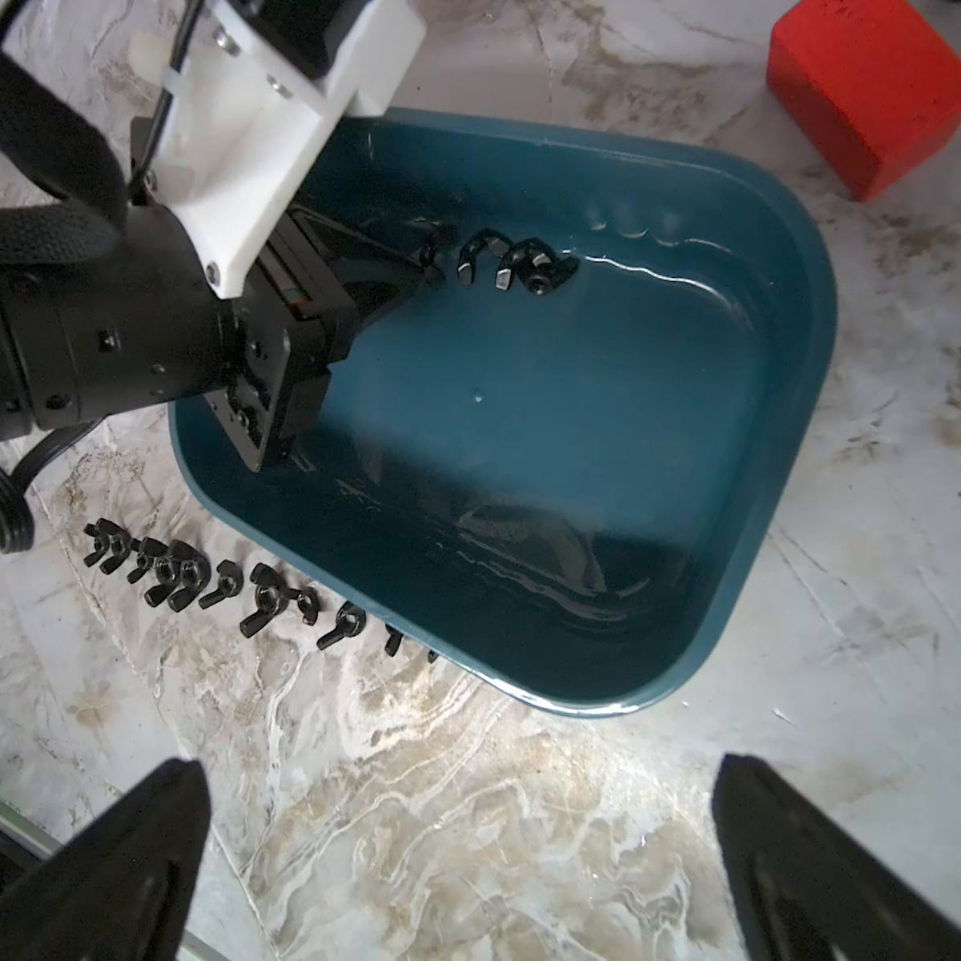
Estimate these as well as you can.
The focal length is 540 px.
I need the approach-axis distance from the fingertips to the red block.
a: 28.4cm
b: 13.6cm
b
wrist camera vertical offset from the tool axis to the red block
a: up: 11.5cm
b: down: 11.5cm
a
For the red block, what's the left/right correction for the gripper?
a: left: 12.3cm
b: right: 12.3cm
b
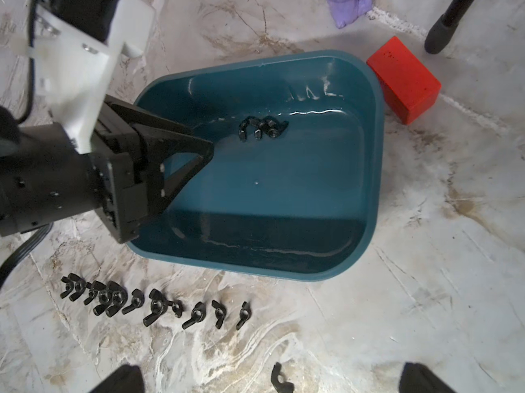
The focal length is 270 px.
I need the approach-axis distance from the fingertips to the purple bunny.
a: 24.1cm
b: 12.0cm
a
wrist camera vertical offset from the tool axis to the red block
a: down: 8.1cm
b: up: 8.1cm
b
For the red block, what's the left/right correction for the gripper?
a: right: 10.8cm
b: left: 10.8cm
a
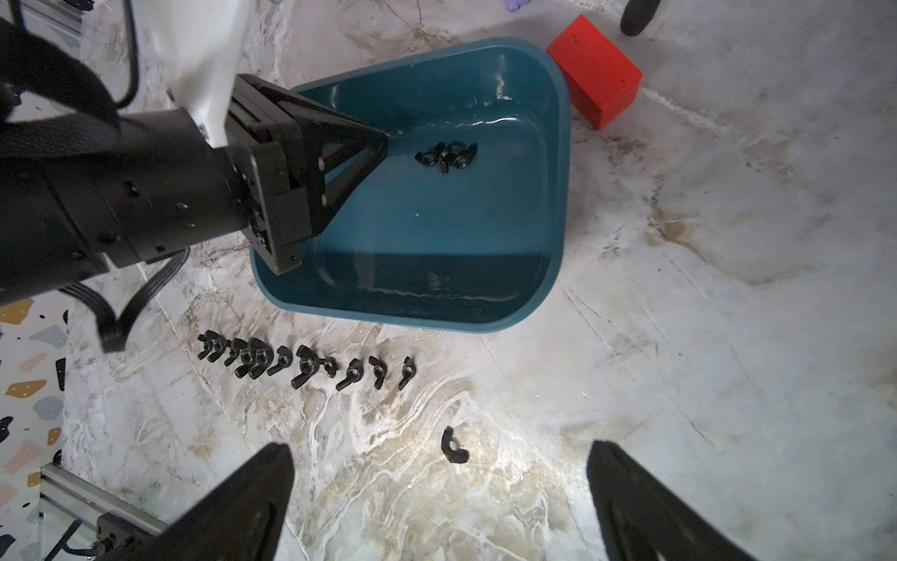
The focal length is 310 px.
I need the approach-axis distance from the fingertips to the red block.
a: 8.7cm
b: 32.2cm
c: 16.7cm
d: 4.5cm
c
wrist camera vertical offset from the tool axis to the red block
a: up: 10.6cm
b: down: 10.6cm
a
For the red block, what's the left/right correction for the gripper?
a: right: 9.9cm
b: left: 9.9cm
a
